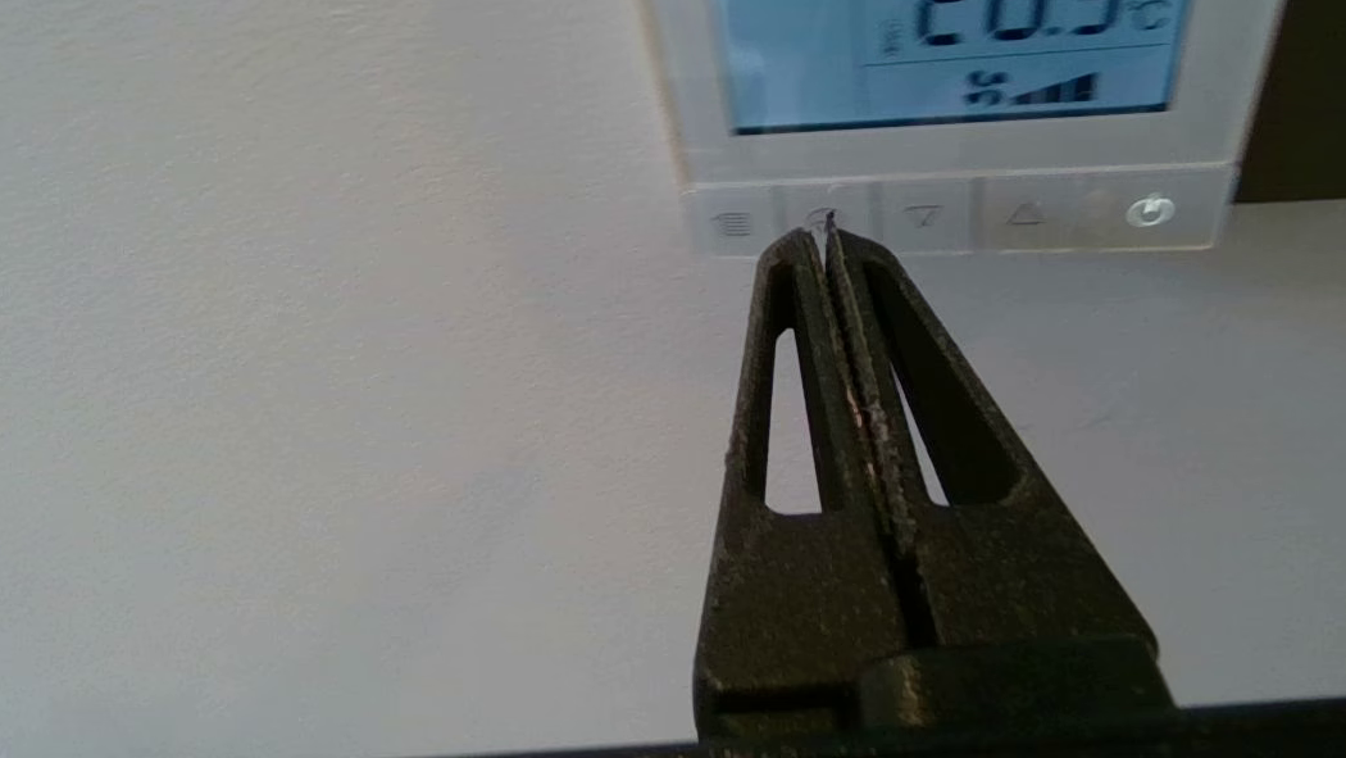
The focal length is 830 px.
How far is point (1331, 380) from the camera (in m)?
0.159
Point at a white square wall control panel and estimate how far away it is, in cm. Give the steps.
Location: (1249, 27)
Opposite edges: (654, 45), (1271, 45)
Size in the image = 1271 - 654 = 617 px
Physical size ≈ 8.7 cm
Distance from the camera = focal length × physical size / size in the image = 830 × 8.7 / 617 = 11.7 cm
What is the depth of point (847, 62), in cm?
12.4
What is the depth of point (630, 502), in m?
0.214
